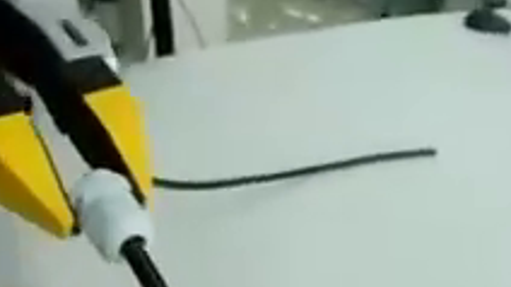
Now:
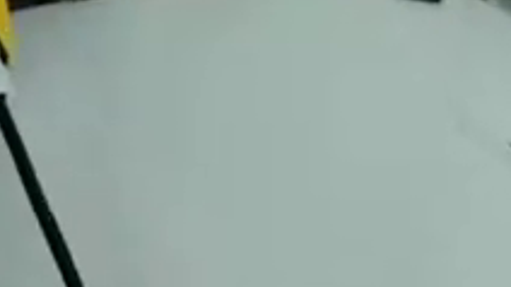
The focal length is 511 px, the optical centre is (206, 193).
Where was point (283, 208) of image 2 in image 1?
[391, 264]
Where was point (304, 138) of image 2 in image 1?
[402, 188]
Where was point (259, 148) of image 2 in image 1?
[359, 202]
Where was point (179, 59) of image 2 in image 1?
[266, 113]
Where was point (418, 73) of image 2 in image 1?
[501, 109]
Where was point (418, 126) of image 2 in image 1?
[509, 166]
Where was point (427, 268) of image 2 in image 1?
out of view
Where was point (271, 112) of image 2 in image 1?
[365, 163]
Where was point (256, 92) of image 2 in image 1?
[348, 144]
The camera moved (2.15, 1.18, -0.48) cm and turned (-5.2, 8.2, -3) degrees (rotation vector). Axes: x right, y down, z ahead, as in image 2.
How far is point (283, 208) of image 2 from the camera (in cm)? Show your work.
Match in image 1: (391, 264)
Lens distortion: too large to triangulate
Depth by eye ≈ 34.3 cm
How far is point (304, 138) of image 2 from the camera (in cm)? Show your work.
Match in image 1: (402, 188)
Lens distortion: too large to triangulate
Depth by eye ≈ 41.7 cm
